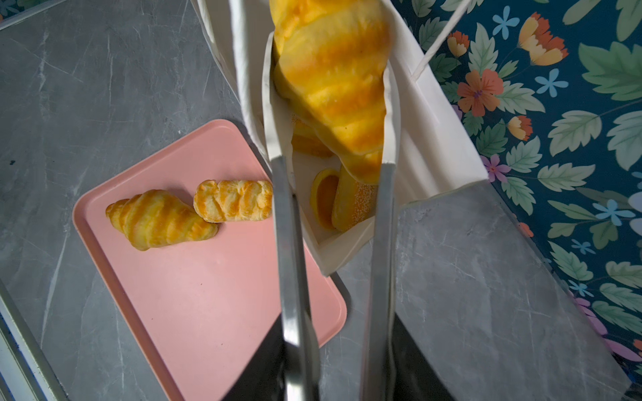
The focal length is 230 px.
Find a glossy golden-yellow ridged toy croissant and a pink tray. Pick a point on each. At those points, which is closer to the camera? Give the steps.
Glossy golden-yellow ridged toy croissant: pixel (333, 40), depth ≈ 11.3 cm
Pink tray: pixel (195, 294), depth ≈ 34.3 cm
Compare the depths: 11.3 < 34.3
Closer: glossy golden-yellow ridged toy croissant
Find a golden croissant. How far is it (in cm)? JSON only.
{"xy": [157, 222], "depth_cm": 31.2}
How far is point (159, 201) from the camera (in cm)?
32.3
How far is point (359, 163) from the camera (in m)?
0.137
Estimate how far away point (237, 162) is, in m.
0.379
